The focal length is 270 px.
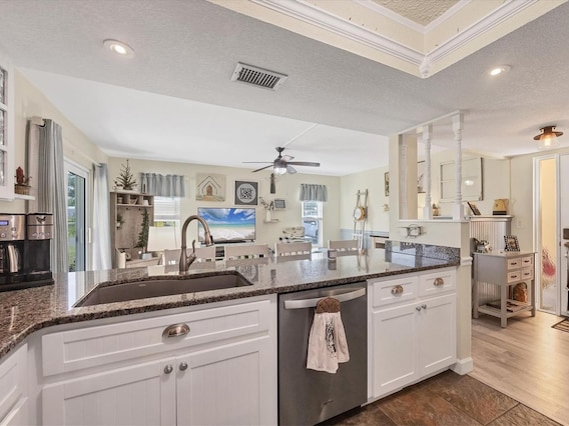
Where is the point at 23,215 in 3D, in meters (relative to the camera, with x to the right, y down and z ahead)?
(-1.35, 0.01, 1.47)

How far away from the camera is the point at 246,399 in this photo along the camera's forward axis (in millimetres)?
1367

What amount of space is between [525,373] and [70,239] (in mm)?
4710

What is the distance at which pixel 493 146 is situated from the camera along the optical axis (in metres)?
3.21

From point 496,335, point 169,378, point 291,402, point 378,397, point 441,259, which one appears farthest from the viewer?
point 496,335

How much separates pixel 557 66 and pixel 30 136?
11.3ft

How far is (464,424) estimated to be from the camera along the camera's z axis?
5.23ft

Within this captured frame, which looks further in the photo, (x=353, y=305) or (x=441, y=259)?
(x=441, y=259)

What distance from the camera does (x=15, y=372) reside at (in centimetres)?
96

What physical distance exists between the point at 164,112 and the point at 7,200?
1649mm

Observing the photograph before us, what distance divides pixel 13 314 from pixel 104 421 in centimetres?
55

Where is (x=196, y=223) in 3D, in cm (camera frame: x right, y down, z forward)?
(-176, 21, 558)

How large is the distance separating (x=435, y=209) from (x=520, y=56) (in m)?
3.16

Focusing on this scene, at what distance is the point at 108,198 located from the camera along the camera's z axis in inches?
163

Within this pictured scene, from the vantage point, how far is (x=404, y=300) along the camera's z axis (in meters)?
1.83

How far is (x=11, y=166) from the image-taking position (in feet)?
5.19

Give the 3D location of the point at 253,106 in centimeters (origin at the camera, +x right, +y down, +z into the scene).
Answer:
(-24, -84, 215)

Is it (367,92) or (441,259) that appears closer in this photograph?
(367,92)

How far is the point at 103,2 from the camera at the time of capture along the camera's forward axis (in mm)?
1136

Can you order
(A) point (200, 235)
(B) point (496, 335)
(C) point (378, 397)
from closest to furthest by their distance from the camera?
(C) point (378, 397), (B) point (496, 335), (A) point (200, 235)

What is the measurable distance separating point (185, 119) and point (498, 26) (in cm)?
281

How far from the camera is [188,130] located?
3.46 m

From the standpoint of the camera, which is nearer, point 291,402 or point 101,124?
point 291,402
